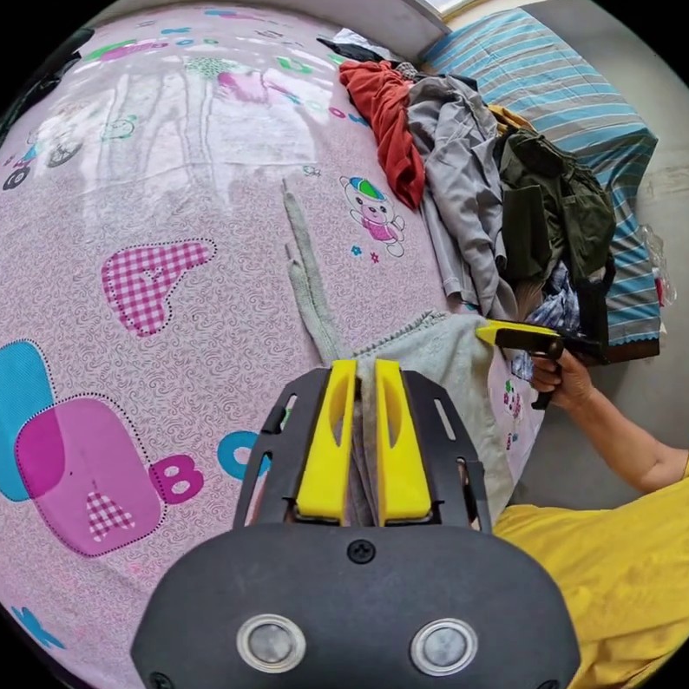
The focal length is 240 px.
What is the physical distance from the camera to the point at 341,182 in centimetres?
36.1

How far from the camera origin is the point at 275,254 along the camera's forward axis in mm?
280

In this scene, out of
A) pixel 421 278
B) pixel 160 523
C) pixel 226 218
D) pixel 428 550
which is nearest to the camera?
pixel 428 550

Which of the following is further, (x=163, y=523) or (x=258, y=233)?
(x=258, y=233)

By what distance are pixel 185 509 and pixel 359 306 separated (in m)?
0.319

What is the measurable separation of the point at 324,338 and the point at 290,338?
0.040 meters

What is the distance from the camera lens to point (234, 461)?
8.36 inches

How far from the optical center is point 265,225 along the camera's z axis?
10.93 inches

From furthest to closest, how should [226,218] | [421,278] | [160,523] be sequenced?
1. [421,278]
2. [226,218]
3. [160,523]

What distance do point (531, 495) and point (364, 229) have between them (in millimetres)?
3063

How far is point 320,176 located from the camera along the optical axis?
33.7cm

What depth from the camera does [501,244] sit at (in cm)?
52.1

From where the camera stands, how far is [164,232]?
0.215m

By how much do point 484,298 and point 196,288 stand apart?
23.20 inches

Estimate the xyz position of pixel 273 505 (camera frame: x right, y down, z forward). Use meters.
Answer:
(-0.021, 0.045, 0.058)

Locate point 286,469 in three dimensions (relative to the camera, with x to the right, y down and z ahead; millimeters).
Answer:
(-18, 38, 69)

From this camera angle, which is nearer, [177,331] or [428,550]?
[428,550]

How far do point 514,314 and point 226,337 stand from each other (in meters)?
0.719

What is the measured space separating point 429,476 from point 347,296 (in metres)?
0.280

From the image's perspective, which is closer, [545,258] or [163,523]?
[163,523]

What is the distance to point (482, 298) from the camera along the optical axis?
54.2 cm

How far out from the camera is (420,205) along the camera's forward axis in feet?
1.640

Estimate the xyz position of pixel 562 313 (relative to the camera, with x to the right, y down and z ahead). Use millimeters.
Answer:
(817, -139, 697)
